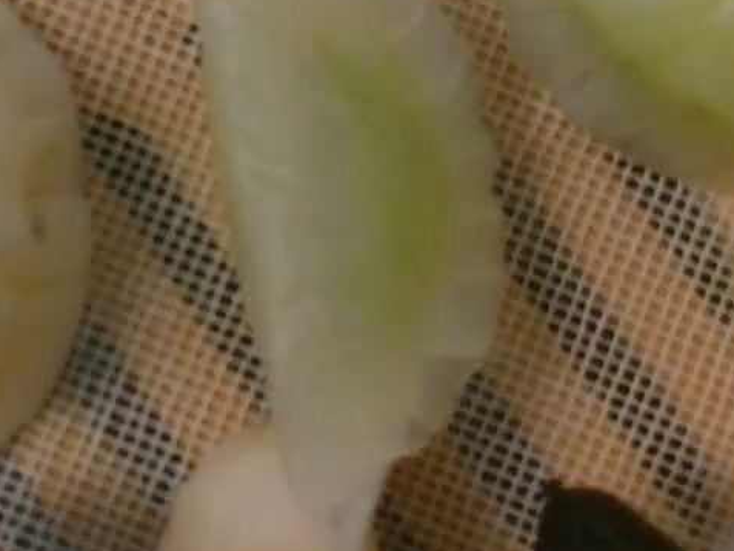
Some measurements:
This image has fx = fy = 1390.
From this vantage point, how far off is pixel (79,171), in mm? 125 millimeters from the camera.
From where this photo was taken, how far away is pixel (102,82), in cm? About 13.1 centimeters.
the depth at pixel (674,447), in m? Close to 0.143 meters.
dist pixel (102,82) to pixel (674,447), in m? My estimate is 0.067 meters.
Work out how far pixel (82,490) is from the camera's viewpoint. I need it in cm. Around 13.2 centimeters.
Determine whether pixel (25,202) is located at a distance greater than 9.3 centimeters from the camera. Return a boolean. true
